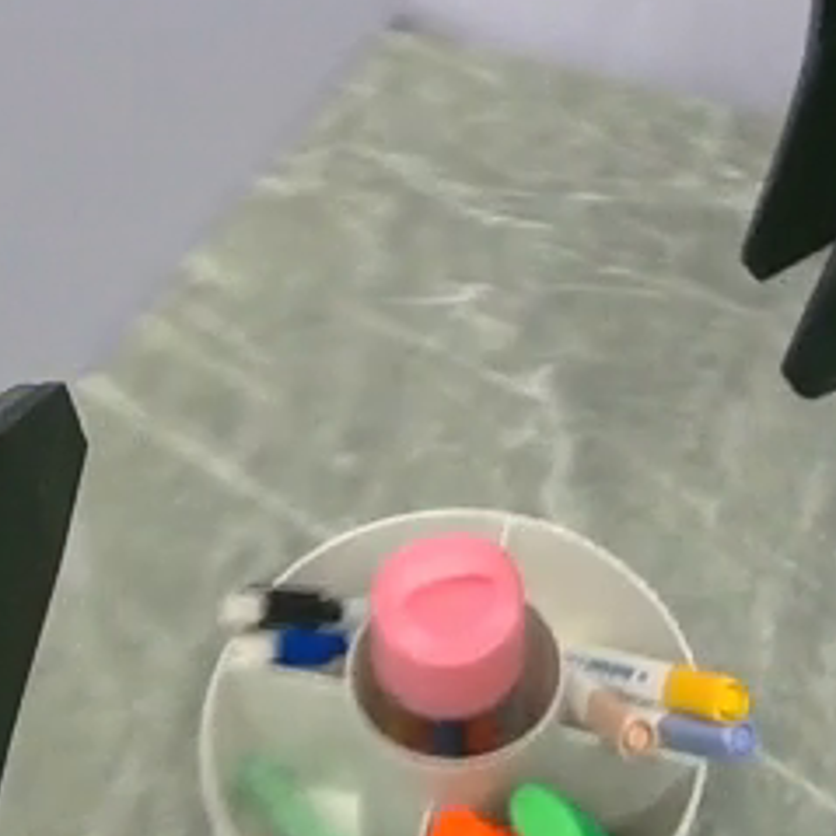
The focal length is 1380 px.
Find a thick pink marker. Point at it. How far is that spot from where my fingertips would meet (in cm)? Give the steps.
Where the fingertips would meet: at (465, 424), depth ≈ 14.9 cm
Thick pink marker: at (449, 634), depth ≈ 36.1 cm
Forward = object depth - fingertip depth = 36.1 - 14.9 = 21.2 cm
Right of the fingertips ≈ -1.3 cm
Down from the fingertips ≈ 8.1 cm
Straight-line distance = sqrt(forward^2 + right^2 + down^2) = sqrt(21.2^2 + (-1.3)^2 + 8.1^2) = 22.7 cm
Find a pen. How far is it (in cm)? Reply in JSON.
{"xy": [701, 690], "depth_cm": 39.1}
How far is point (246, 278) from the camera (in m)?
0.684
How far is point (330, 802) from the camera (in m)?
0.411
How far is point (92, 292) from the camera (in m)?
0.626
